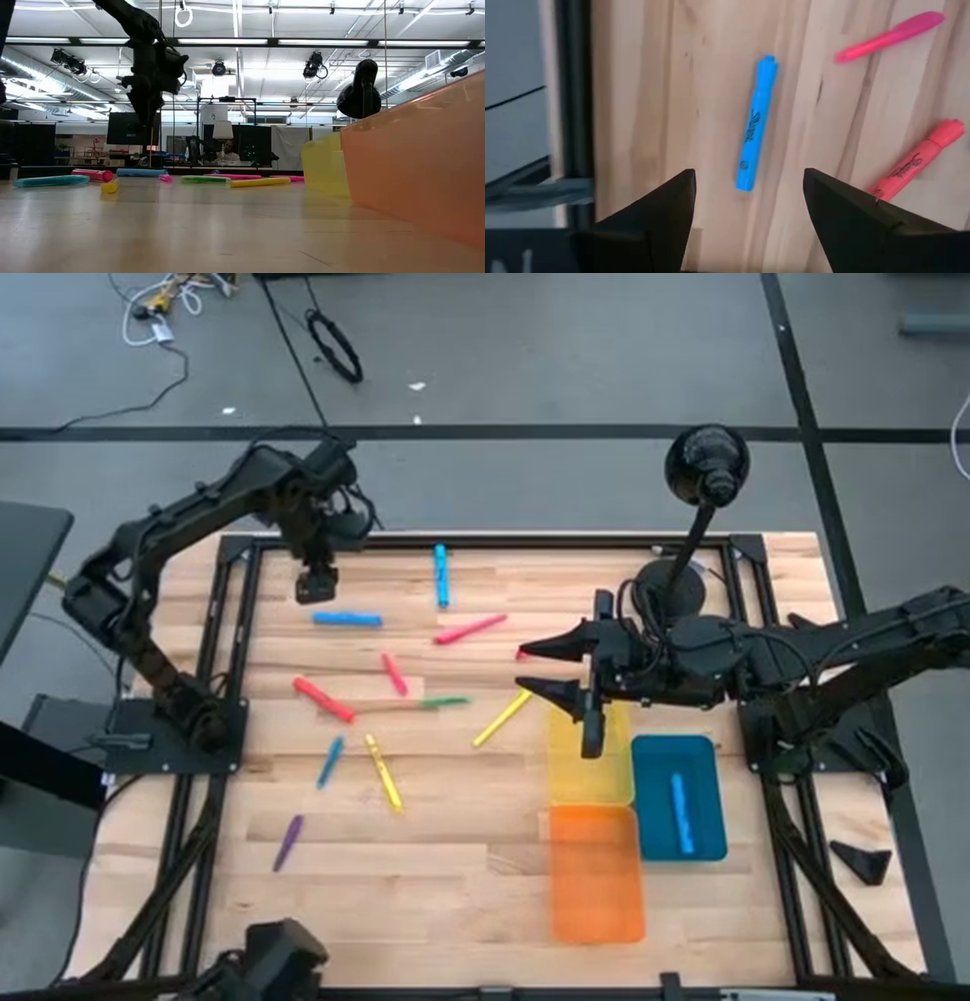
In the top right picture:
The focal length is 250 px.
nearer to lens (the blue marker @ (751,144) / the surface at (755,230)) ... the blue marker @ (751,144)
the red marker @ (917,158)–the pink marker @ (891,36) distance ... 5 inches
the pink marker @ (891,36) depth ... 8 inches
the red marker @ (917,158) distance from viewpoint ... 9 inches
